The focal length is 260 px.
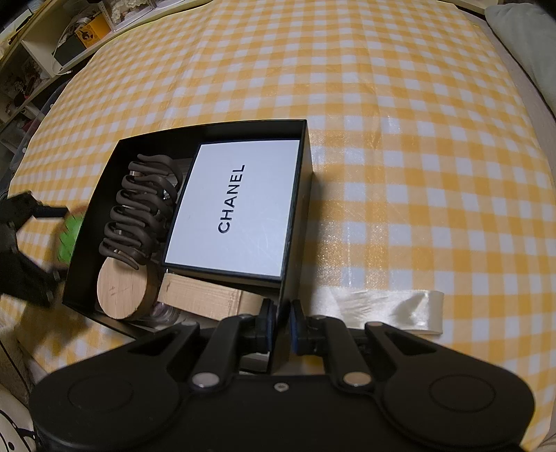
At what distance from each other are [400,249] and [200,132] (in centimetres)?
19.7

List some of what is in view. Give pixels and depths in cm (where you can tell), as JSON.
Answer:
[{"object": "round wooden disc", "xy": [122, 291], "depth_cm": 19.4}, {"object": "blurred green coaster", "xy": [67, 232]}, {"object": "grey cushion", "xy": [521, 41]}, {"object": "cream satin ribbon", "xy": [393, 305], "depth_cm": 18.2}, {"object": "white CHANEL box", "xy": [232, 208], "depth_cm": 18.3}]

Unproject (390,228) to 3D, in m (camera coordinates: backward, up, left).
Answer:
(-0.207, 0.011, -0.089)

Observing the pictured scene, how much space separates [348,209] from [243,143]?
105 mm

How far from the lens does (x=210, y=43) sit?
32.8 cm

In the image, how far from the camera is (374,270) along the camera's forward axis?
199mm

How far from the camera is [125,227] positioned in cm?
18.6

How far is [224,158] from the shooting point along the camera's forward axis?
201 mm

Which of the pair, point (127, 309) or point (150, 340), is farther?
point (127, 309)

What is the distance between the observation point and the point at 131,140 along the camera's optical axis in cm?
21.7

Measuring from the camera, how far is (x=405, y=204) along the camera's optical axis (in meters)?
0.21

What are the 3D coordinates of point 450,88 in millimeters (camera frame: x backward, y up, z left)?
(-237, 196, -212)

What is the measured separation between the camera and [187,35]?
354mm

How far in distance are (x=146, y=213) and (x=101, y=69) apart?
53.8cm

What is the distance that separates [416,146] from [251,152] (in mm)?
163

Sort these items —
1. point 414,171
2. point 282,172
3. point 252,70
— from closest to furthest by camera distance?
point 282,172 → point 414,171 → point 252,70

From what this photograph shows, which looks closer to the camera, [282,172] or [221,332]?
[221,332]

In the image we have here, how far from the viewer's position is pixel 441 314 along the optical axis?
16.8 cm
